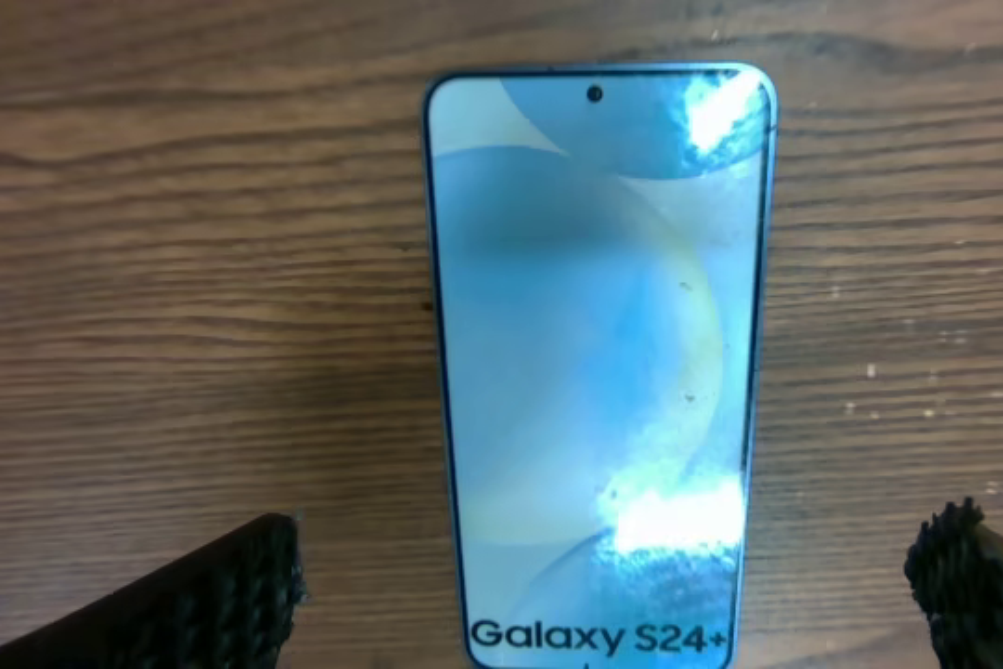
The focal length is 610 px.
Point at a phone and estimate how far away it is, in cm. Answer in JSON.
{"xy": [602, 160], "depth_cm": 13.1}
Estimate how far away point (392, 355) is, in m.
0.15
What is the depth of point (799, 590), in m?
0.17
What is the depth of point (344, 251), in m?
0.15
